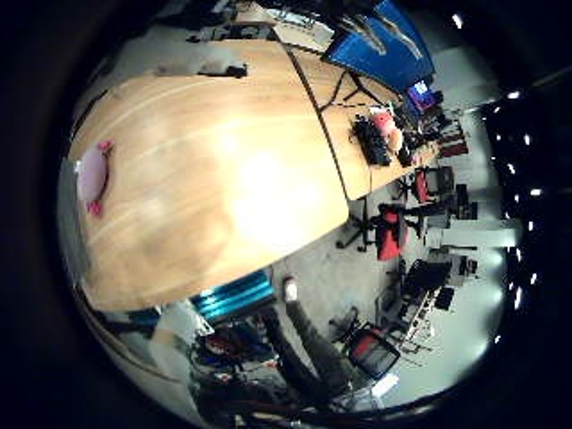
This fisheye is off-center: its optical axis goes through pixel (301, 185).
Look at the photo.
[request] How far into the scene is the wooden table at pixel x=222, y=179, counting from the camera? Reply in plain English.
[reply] The camera sees the wooden table at pixel x=222, y=179 at a depth of 250 millimetres.
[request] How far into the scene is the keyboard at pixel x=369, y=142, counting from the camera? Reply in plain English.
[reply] The camera sees the keyboard at pixel x=369, y=142 at a depth of 473 millimetres.
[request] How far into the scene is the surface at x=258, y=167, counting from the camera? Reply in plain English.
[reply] The camera sees the surface at x=258, y=167 at a depth of 285 millimetres.
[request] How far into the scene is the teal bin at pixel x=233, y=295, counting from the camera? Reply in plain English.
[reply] The camera sees the teal bin at pixel x=233, y=295 at a depth of 292 millimetres.
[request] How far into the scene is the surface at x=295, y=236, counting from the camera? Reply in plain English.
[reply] The camera sees the surface at x=295, y=236 at a depth of 310 millimetres.
